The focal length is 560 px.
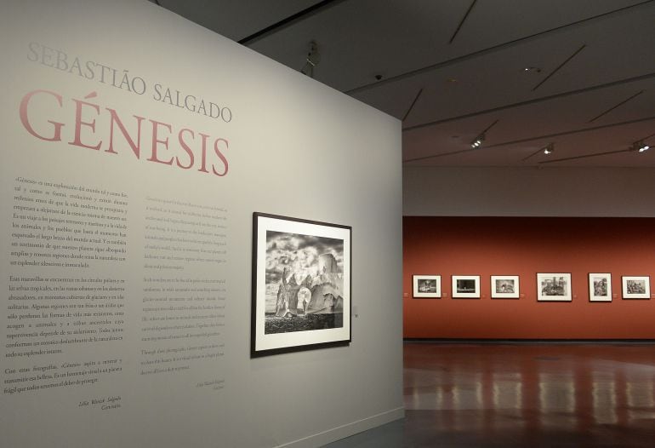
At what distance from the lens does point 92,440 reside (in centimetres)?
458

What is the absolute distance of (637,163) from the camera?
58.0ft

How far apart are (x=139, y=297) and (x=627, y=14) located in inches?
288

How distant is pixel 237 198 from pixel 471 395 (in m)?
6.39

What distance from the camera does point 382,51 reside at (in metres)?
9.02

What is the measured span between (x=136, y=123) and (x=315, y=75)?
546cm

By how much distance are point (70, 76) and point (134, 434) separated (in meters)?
3.12

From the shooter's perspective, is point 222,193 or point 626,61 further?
point 626,61

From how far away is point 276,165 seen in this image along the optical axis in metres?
6.57

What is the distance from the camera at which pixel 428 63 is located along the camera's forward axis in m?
9.53

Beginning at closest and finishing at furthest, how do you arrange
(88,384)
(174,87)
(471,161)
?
(88,384), (174,87), (471,161)

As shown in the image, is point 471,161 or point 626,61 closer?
point 626,61

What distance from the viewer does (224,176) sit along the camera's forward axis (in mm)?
5938

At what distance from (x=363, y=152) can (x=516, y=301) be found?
40.3 ft

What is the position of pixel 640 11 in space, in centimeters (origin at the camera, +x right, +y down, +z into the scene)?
(427, -289, 757)

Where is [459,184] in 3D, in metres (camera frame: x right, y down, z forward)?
(4.40, -1.31, 18.47)

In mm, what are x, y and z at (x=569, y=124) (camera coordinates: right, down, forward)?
(5777, -2366, 13266)

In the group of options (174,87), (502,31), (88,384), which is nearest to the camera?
(88,384)

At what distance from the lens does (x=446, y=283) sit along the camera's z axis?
18391 mm

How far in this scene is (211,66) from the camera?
19.2 feet

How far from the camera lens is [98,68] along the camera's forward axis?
4.84m

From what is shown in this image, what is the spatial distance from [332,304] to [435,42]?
4.43 metres

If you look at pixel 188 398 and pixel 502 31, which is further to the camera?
pixel 502 31
